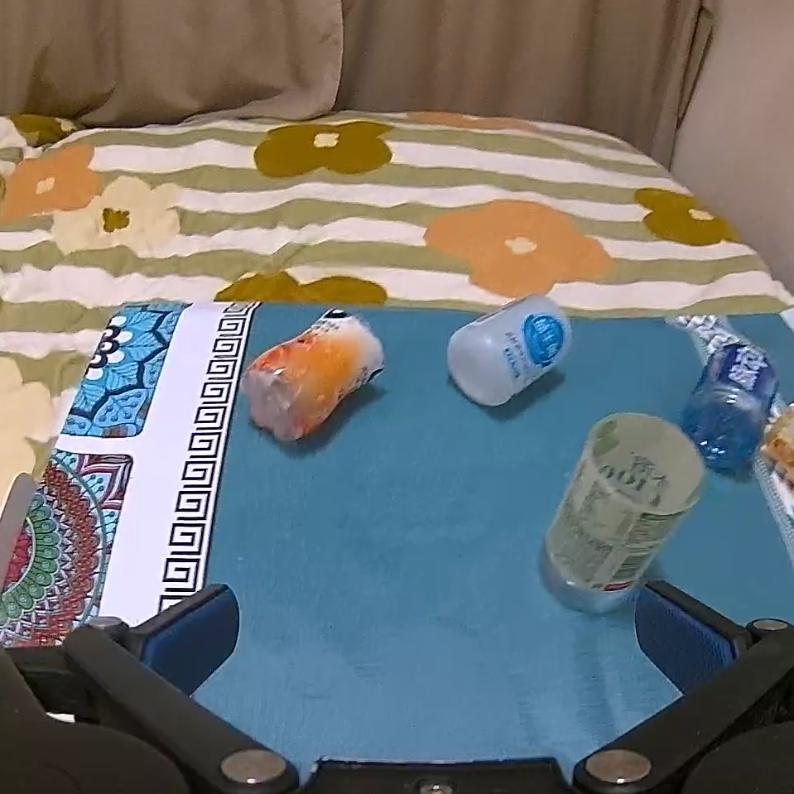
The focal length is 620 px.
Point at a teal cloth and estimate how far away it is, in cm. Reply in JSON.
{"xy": [408, 536], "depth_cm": 35.8}
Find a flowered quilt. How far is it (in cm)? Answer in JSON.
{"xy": [367, 214], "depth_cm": 91.2}
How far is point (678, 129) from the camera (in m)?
1.31
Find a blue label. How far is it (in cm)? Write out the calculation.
Position in the image: (544, 340)
Edges: (540, 314), (547, 366)
Size in the image = √((547 - 540)² + (366 - 314)²) = 52 px
True size ≈ 3.5 cm
Distance = focal length · true size / size in the image = 620 · 3.5 / 52 = 41.7 cm
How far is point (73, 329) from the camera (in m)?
0.70
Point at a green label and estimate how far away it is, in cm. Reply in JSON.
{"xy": [619, 512], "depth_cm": 27.0}
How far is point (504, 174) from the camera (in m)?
1.03
